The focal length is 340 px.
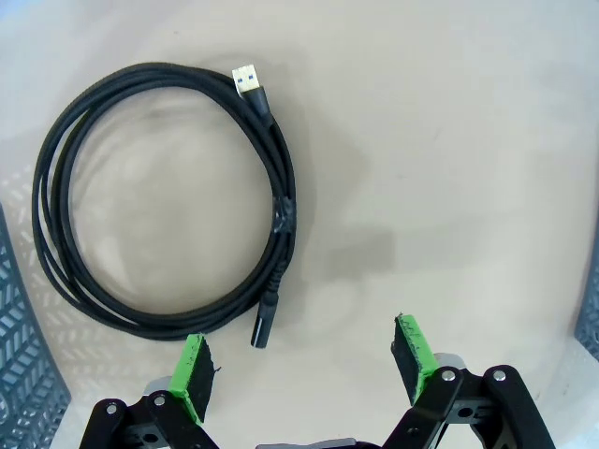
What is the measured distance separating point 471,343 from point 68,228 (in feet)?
1.030

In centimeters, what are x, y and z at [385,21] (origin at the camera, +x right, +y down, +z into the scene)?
(5.5, -12.7, 17.3)

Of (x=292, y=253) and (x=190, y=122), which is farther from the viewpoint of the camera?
(x=292, y=253)

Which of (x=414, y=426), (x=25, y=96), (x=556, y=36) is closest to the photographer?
(x=414, y=426)

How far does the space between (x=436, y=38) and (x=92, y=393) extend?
0.374 metres

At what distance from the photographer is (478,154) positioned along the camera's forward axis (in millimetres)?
205

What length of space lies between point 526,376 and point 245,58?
389 millimetres

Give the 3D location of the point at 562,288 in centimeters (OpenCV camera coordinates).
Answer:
(26.2, 5.6, 25.5)

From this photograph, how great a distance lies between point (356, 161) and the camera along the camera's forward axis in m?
0.194

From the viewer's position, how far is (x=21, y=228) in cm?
18.2

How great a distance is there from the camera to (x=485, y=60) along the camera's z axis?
188 mm

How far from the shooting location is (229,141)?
0.599 ft

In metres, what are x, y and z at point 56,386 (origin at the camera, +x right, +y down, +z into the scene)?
(-0.200, 0.131, 0.215)

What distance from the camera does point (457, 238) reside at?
0.219 metres

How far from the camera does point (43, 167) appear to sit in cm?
16.6

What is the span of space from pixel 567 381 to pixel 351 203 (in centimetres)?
40.4

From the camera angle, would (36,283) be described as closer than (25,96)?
No

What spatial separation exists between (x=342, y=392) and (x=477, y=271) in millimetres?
138

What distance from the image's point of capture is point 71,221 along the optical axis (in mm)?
186

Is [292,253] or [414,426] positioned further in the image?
[292,253]

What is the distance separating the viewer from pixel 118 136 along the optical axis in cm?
17.4

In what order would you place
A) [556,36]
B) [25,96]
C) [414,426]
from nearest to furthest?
[414,426]
[25,96]
[556,36]

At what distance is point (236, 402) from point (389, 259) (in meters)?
0.152
